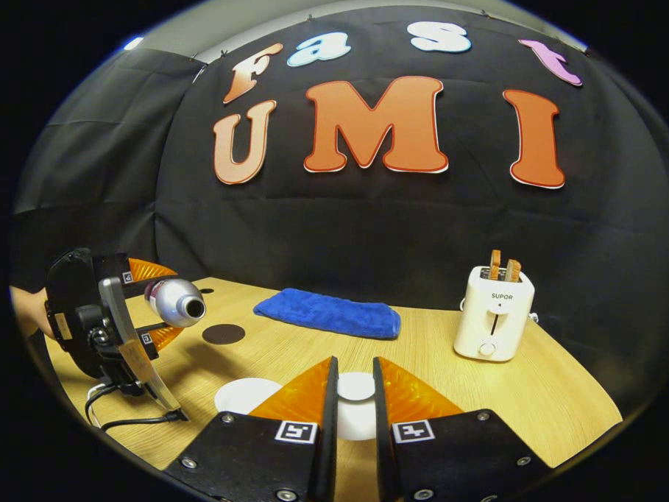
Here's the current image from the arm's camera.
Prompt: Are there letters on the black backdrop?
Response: Yes, there are

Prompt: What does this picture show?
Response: A fisheye view from a gripper with orange fingers facing a wooden table that holds a blue towel and a white toaster, with another gripper holding a silvery object at the left and colourful letters on a black backdrop.

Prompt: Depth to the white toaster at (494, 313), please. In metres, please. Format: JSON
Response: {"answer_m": 0.287}

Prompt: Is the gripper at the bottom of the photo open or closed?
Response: Partly open

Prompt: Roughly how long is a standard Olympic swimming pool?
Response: 50 metres

